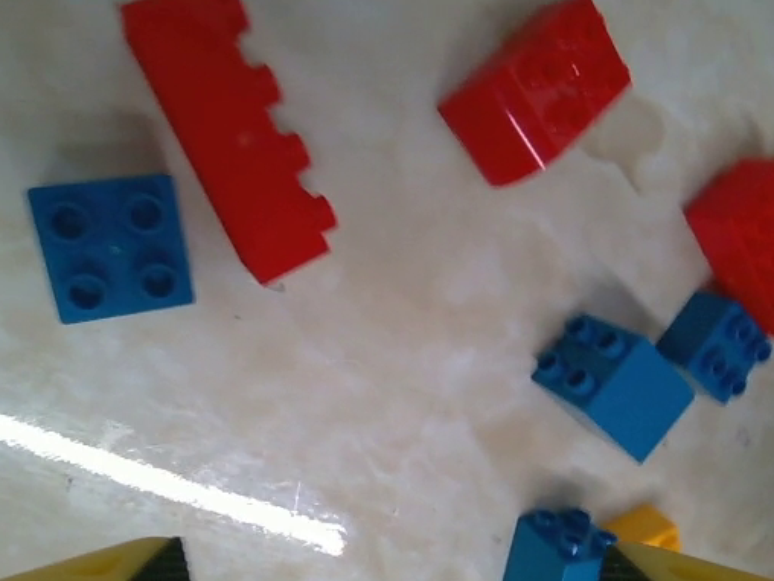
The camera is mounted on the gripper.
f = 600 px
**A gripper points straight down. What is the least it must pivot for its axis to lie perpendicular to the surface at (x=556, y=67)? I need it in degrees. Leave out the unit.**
4

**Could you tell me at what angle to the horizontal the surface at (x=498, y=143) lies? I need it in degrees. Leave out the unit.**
60

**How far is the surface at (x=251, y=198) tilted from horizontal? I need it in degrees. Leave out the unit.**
1

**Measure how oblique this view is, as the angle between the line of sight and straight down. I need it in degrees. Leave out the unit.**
25

